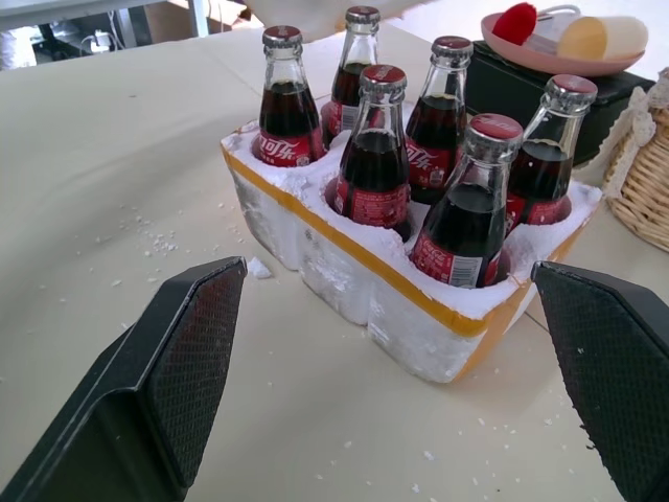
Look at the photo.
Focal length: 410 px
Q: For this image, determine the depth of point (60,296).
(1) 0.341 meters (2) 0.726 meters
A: 1
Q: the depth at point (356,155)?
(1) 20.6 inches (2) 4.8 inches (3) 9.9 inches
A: 3
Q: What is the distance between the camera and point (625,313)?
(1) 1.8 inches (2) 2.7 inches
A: 2
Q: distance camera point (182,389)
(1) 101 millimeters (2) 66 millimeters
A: 2
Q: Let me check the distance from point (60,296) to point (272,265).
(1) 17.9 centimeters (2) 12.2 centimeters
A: 1
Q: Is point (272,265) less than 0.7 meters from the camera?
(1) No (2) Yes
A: 2
